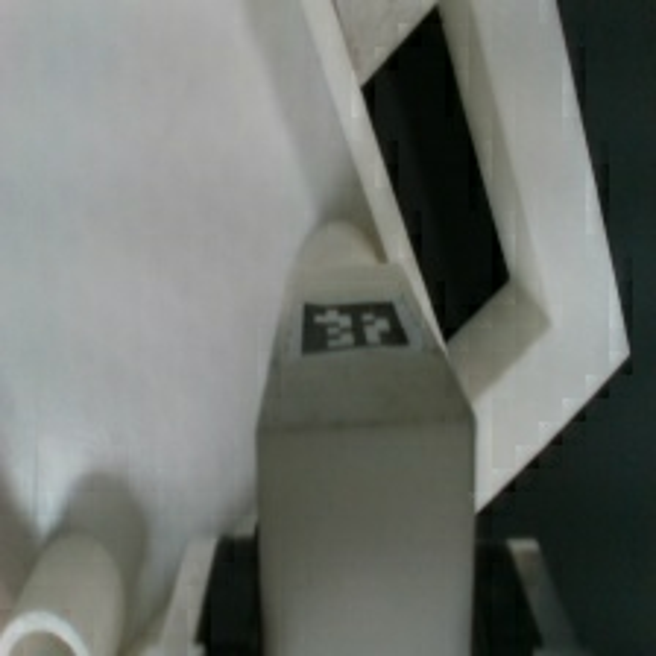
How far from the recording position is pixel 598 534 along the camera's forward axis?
0.617ft

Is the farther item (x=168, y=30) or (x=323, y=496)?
(x=168, y=30)

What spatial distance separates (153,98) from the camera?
0.145 meters

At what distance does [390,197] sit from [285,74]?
0.141 feet

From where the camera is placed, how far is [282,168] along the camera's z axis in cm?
15.1

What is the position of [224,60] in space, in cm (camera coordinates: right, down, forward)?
(-3.4, -4.6, 14.4)

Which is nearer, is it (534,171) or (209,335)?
(534,171)

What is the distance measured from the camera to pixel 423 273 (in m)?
0.163

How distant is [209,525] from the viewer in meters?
0.172

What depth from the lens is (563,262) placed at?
0.136m

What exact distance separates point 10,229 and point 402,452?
14.4cm

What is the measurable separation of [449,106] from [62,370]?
14.0cm

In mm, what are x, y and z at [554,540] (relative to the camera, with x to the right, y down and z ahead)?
(89, 49, 187)

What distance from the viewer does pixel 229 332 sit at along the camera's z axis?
0.160m

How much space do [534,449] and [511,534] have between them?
0.047 metres

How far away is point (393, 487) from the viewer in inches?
2.53

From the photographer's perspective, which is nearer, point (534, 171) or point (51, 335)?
point (534, 171)

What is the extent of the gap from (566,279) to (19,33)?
16.9 centimetres

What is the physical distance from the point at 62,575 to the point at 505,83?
16.3 cm

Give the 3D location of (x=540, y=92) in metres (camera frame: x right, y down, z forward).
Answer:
(0.056, -0.035, 0.126)

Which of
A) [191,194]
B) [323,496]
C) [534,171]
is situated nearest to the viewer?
[323,496]

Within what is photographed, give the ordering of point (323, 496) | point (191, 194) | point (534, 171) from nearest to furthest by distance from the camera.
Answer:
point (323, 496), point (534, 171), point (191, 194)

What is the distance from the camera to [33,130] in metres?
0.144
